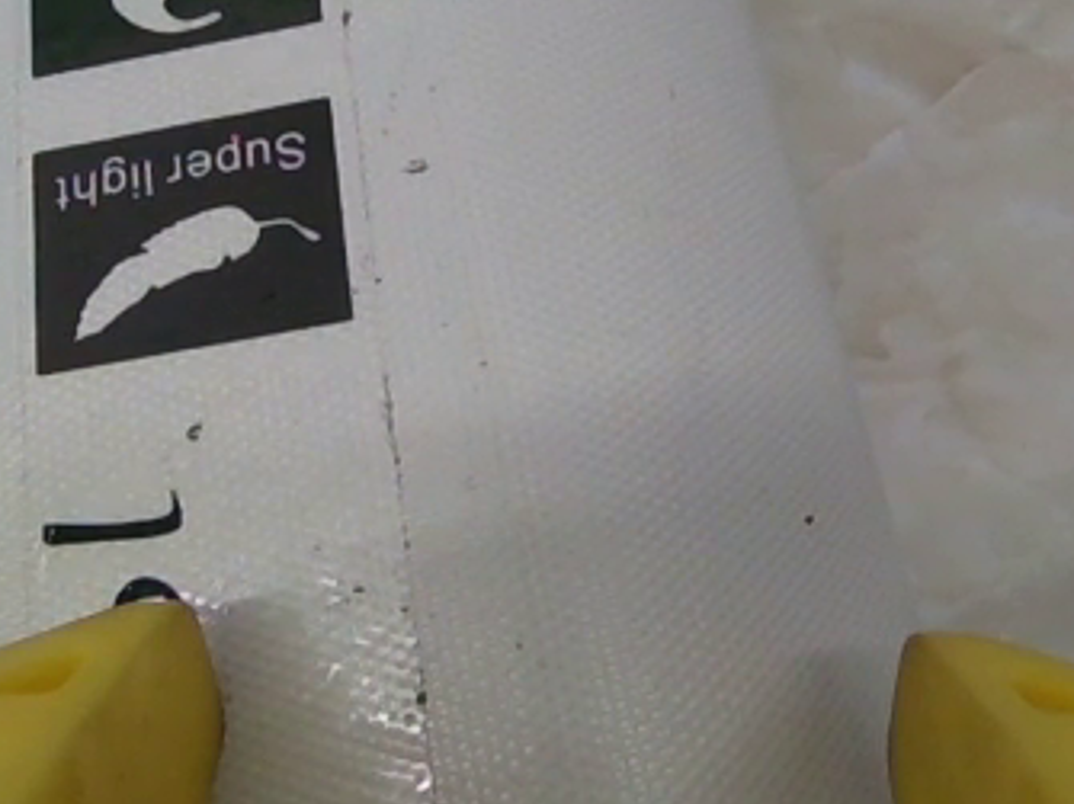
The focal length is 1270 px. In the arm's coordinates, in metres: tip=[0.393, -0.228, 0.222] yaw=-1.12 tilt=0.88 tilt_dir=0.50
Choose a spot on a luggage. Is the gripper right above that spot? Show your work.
Luggage: at (498, 414)
Going straight down, the gripper lands at: (564, 704)
Error right in the picture ~ -0.006 m
Error up in the picture ~ 0.025 m
Picture right, in the arm's axes = (cos(yaw), sin(yaw)) = (cos(-1.12), sin(-1.12)) = (0.436, -0.900)
Picture up, in the arm's axes = (-sin(yaw), cos(yaw)) = (0.900, 0.436)
Move = error right * picture right + error up * picture up = -0.006 * (0.436, -0.900) + 0.025 * (0.900, 0.436) = (0.020, 0.016) m
Goal = tip + move = (0.393, -0.228) + (0.020, 0.016) = (0.413, -0.212) m
Length of the move = sqrt(0.020**2 + 0.016**2) = 0.026 m
Lined up (within 0.02 m)? 0.026 >= 0.02, so no
